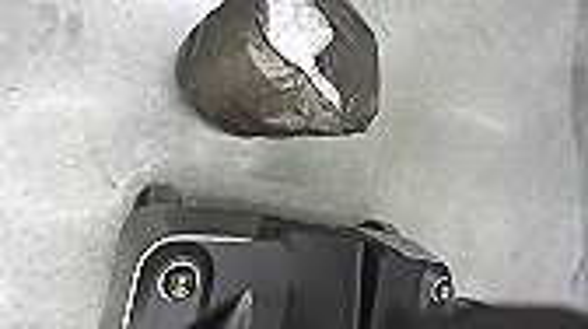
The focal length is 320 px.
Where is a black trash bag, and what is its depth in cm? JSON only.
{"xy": [253, 92], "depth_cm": 49.0}
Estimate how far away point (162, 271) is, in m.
0.409
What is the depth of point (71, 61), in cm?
59.5
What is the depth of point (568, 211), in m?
1.608
